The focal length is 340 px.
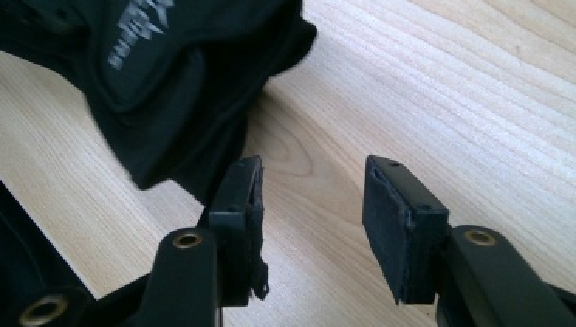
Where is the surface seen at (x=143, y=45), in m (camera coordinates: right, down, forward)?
(-0.051, -0.041, 0.116)

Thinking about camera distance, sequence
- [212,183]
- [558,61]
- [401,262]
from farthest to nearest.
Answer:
[558,61] > [212,183] > [401,262]

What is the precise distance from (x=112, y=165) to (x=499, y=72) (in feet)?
0.648

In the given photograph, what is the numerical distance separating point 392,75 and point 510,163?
64 millimetres

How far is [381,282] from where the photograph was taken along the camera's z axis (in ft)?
0.477

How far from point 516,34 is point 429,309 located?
0.424 ft

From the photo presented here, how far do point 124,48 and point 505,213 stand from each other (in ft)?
0.538

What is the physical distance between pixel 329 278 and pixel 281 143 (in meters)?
0.066

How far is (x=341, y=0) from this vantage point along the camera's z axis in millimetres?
174

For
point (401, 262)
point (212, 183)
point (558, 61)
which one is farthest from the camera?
point (558, 61)

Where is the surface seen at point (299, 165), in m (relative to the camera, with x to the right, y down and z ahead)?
(0.006, 0.001, 0.161)

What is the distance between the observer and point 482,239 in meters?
0.070

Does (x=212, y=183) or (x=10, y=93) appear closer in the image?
(x=212, y=183)

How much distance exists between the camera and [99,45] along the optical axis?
4.82 inches

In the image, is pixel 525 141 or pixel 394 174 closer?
pixel 394 174

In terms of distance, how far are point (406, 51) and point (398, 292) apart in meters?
0.123

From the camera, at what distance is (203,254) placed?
0.214 feet

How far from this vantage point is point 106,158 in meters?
0.181

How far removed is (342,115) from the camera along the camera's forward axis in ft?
0.532

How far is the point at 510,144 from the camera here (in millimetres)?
146

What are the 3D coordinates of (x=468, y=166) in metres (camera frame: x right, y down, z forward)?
(0.079, 0.001, 0.148)

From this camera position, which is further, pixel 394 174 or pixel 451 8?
pixel 451 8

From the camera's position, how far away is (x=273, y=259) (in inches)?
6.10
